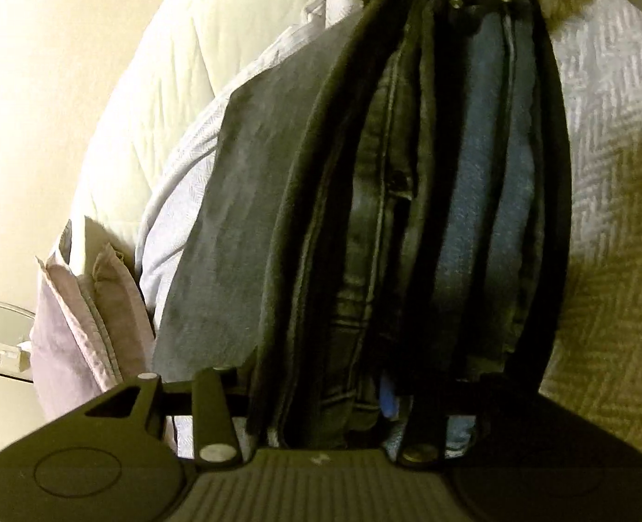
Prompt: If you measured straight from the spot at x=277, y=414 to the spot at x=566, y=372 with a ruler, what would you get (inches)?
Response: ~4.9 inches

Prompt: What's the depth to the spot at x=156, y=219 (inches)?
Response: ~20.0 inches

Prompt: Can you estimate how far the spot at x=241, y=6 is from the spot at x=586, y=318 (inches)?
Response: ~17.9 inches

Prompt: Is the spot at x=206, y=446 nearer the camera than the spot at x=586, y=318, or is it the reverse?
Response: the spot at x=206, y=446

Prompt: What's the camera depth reading for the spot at x=564, y=350 (inches)?
Response: ~4.9 inches

Prompt: Identify whichever of the spot at x=277, y=414 and the spot at x=566, y=372 lies farther from the camera.
Response: the spot at x=566, y=372

Prompt: What is the depth value of the spot at x=241, y=6 (inches)?
Response: ~13.1 inches

